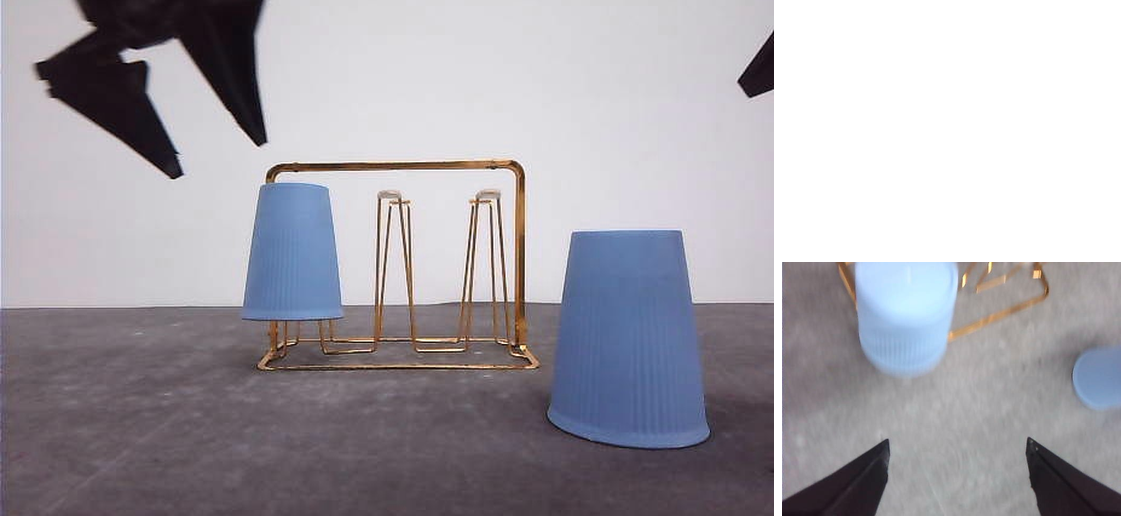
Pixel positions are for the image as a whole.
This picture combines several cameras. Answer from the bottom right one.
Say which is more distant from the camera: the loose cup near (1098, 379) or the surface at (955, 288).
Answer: the loose cup near (1098, 379)
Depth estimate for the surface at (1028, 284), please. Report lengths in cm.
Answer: 32.0 centimeters
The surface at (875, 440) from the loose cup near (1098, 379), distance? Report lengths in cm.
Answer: 27.2 centimeters
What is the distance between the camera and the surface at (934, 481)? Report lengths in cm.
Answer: 28.0 centimeters
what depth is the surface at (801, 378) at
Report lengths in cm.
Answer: 25.7 centimeters
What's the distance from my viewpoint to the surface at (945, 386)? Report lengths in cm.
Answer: 29.0 centimeters
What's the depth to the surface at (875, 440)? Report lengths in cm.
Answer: 26.9 centimeters
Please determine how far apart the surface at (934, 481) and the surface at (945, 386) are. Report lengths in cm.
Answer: 11.1 centimeters
